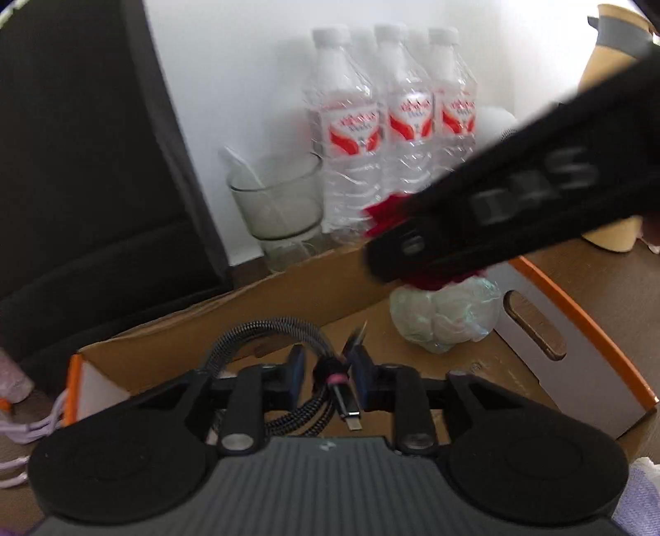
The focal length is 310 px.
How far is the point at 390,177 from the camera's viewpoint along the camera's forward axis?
0.294 m

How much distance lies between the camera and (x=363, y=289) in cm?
24.2

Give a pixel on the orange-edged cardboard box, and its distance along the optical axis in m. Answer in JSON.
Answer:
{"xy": [578, 330], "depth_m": 0.147}

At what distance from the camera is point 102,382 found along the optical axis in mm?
185

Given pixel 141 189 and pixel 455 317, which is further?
pixel 455 317

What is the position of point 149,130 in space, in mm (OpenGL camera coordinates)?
(-101, 82, -138)

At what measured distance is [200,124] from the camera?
24.3 cm

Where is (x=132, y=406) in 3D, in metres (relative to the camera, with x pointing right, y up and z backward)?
(-0.053, -0.035, -0.066)

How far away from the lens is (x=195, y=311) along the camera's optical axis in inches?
7.71

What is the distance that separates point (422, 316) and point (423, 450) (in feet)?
0.522

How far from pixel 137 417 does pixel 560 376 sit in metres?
0.238

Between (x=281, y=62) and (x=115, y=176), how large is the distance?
0.184 m

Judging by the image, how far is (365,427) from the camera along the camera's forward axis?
18.5 cm

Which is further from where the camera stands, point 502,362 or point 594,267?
point 594,267

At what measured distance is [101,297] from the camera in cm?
18.8

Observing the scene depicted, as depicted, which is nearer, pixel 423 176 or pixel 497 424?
pixel 497 424

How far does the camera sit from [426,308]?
206 mm

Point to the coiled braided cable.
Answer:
(302, 416)

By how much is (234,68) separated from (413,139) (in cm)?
18.3
